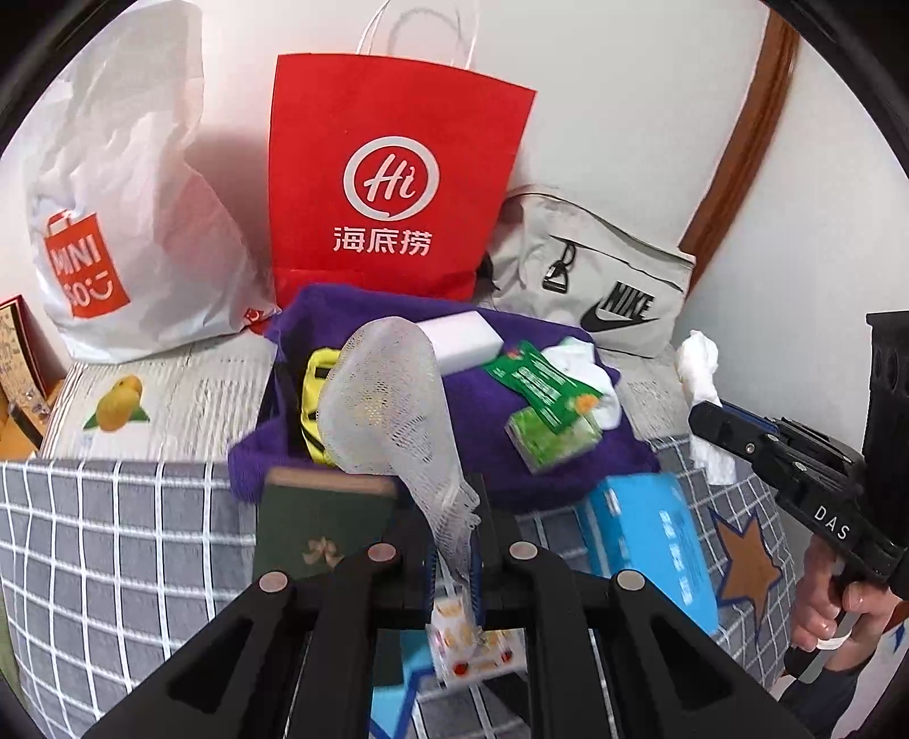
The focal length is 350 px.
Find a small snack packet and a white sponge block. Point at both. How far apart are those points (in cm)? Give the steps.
Small snack packet: at (472, 647), depth ≈ 18.9 cm
White sponge block: at (459, 341), depth ≈ 32.9 cm
Offset in the image plane ≈ 22.0 cm
Depth offset = 32.9 − 18.9 = 14.0 cm
Total distance = √(offset in the image plane² + depth offset²) = √(22.0² + 14.0²) = 26.1 cm
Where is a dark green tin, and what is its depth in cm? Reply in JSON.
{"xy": [318, 523], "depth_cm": 16.7}
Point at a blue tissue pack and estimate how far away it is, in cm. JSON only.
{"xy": [653, 546], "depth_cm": 20.9}
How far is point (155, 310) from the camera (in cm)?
21.4
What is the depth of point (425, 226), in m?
0.313
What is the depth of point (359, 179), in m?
0.260
